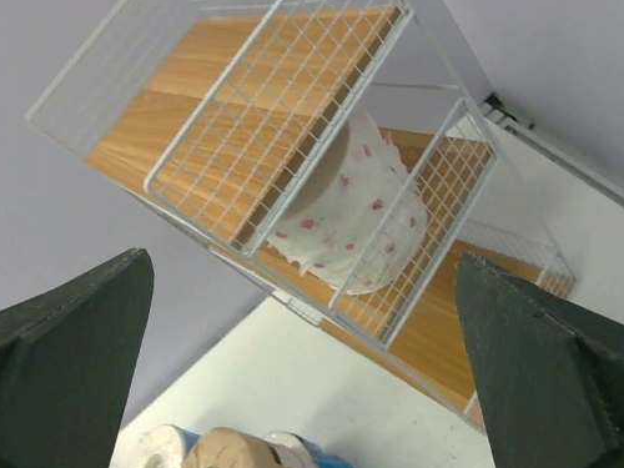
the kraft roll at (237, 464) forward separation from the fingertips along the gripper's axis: 4.0 centimeters.
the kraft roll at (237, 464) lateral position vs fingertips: 6.2 centimeters to the left.
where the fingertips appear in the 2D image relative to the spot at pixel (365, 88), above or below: Below.
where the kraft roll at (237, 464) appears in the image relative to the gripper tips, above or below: Below.
